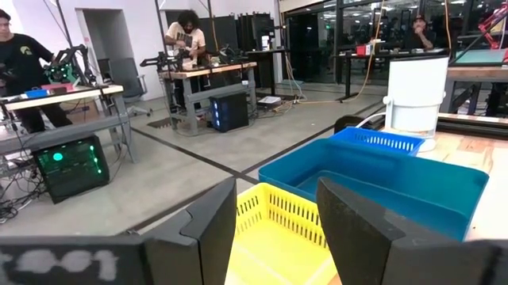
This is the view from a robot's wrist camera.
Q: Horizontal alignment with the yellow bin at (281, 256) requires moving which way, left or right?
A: Right.
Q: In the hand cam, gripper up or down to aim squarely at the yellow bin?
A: Down.
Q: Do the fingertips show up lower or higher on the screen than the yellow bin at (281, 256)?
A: Higher.
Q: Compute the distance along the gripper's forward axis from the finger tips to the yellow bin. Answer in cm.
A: 14.0 cm.
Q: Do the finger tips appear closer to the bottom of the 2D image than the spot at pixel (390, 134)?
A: Yes.
